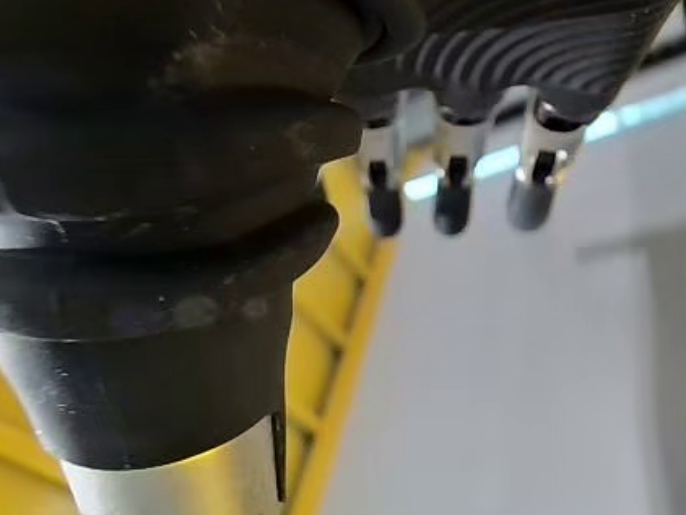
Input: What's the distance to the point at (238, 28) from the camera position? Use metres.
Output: 0.05 metres
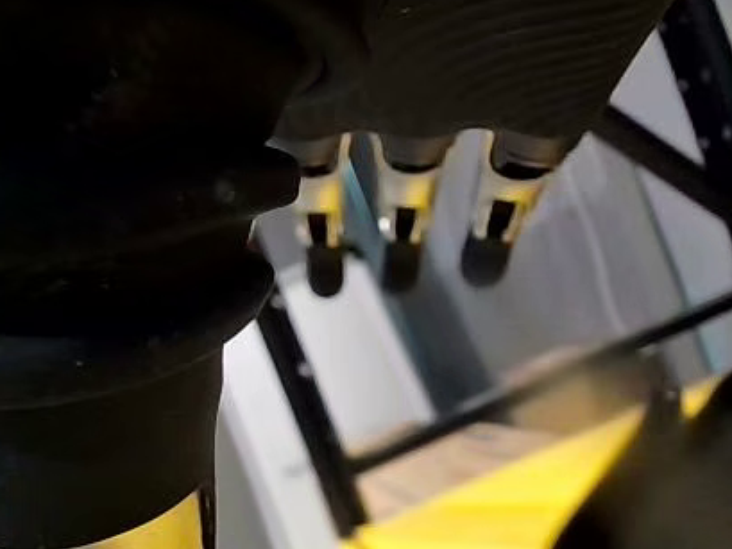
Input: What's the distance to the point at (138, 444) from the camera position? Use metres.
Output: 0.06 metres
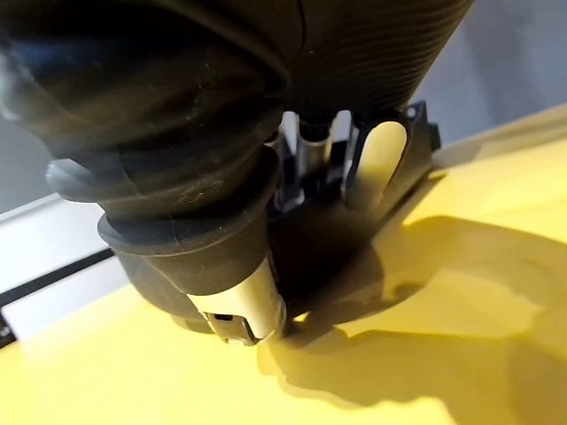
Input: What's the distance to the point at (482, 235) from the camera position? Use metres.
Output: 0.12 metres
